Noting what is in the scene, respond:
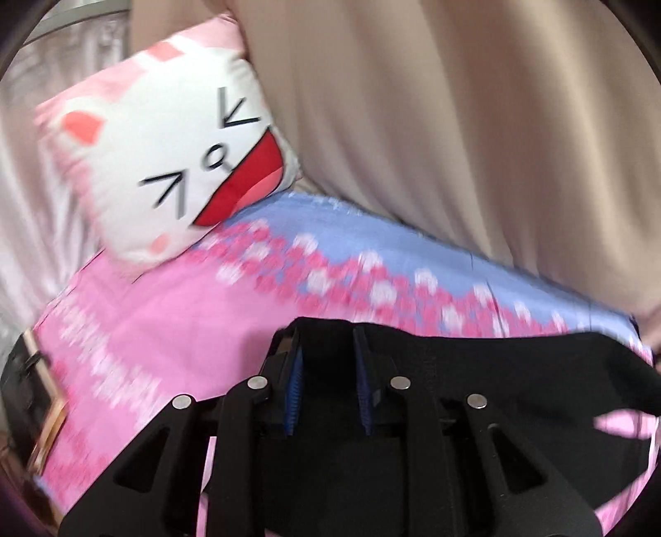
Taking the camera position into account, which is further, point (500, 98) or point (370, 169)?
point (370, 169)

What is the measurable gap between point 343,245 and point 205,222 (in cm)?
20.8

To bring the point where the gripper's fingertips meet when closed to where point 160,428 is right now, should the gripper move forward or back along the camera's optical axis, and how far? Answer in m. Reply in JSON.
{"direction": "back", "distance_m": 0.080}

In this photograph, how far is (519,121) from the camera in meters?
0.18

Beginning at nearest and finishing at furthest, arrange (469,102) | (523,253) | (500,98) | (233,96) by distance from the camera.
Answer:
(500,98), (469,102), (233,96), (523,253)

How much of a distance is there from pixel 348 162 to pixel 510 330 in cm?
35.1

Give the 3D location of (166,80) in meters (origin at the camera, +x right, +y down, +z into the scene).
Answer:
(-0.201, -0.232, 0.198)

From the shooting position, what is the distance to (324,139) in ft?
1.15

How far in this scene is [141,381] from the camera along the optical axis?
20.2cm

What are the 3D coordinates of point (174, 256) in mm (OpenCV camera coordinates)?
(-228, -18, 327)

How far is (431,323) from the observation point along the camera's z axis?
298 millimetres

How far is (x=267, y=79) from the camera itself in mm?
302

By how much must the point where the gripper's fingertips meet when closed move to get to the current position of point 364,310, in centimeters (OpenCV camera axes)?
(4.3, 1.6, 17.5)

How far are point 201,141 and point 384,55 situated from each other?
242 mm

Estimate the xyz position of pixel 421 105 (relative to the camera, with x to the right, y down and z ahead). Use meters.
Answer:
(0.108, -0.192, 0.239)

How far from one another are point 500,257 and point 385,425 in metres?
0.42

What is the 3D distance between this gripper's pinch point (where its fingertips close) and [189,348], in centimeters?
19.9

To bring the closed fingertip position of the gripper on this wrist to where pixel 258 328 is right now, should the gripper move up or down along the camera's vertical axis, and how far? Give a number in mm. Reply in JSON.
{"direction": "down", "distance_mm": 32}

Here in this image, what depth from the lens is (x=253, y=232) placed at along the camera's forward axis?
38.4 cm

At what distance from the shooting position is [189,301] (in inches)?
11.26

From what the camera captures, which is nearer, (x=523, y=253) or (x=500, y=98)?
(x=500, y=98)

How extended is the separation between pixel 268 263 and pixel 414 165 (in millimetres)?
242

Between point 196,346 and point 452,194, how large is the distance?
38.1 cm

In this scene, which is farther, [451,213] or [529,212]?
[451,213]

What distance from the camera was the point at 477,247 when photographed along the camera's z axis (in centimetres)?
37.6

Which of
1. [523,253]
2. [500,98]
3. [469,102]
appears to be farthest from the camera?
[523,253]

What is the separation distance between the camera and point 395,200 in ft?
1.27
